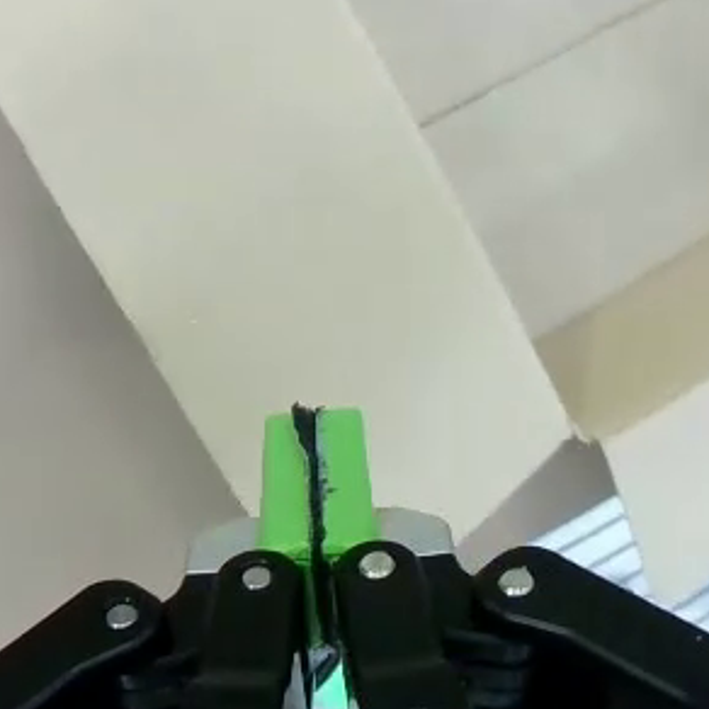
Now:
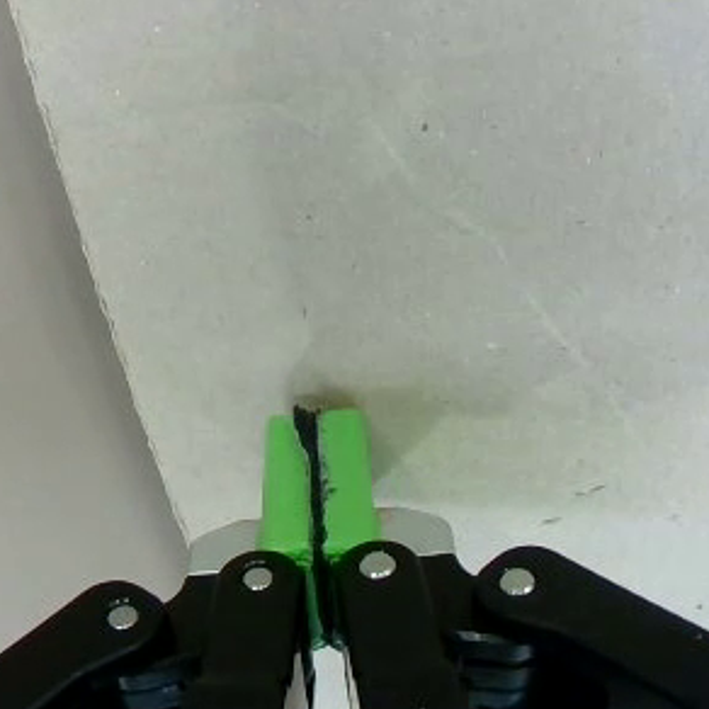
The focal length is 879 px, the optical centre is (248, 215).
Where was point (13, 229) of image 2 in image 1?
[11, 146]
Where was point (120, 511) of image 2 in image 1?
[108, 308]
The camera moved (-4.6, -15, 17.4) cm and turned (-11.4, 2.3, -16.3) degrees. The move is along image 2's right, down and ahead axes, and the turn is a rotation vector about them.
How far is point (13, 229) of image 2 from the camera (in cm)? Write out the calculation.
Match in image 1: (11, 146)
Lens distortion: small
Corrected for the turn = (11, 146) rotated by (11.4, -2.3, 16.3) degrees = (18, -109)
Disparity in y = -109 − 229 = -338 px
Pixels from centre = -109 − 215 = -324 px
Depth = (focal length × move down − pixels from centre × move ahead) / disparity = (879 × (-15) − (-324) × 17.4) / (-338) = (-13185 − (-5637.6)) / (-338) = -7547.4 / (-338) = 22.3 cm
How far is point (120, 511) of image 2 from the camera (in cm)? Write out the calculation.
Match in image 1: (108, 308)
Lens distortion: too large to triangulate
Depth by eye ≈ 25.1 cm
